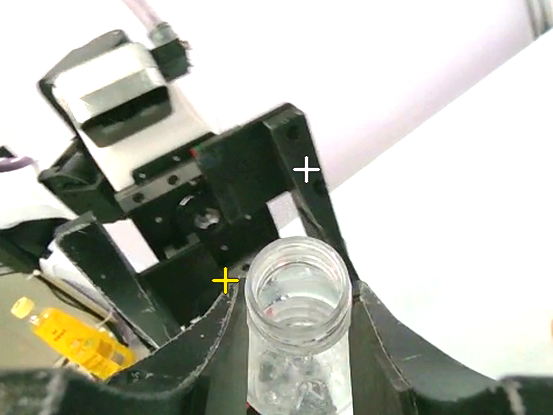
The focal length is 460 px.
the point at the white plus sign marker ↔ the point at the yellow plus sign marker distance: 8.9 centimeters.
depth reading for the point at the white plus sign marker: 24.4 centimeters.
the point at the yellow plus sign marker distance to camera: 28.2 centimeters.
